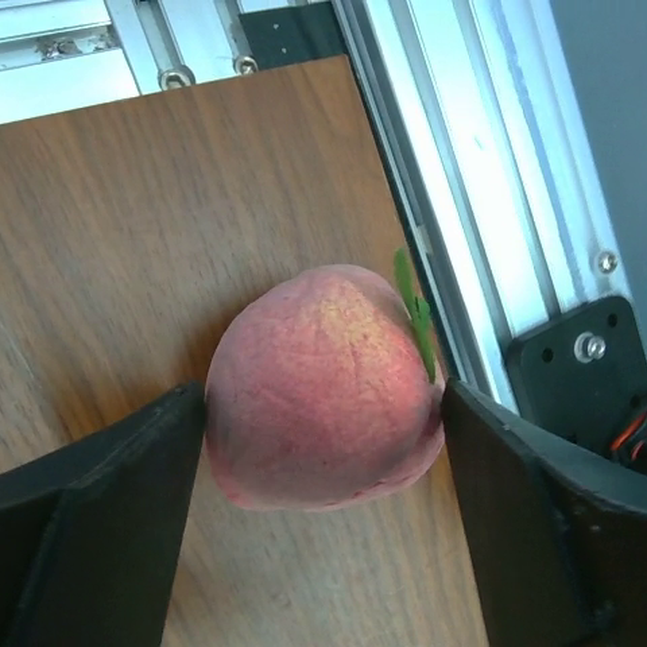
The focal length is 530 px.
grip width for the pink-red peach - 65 mm
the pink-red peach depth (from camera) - 133 mm
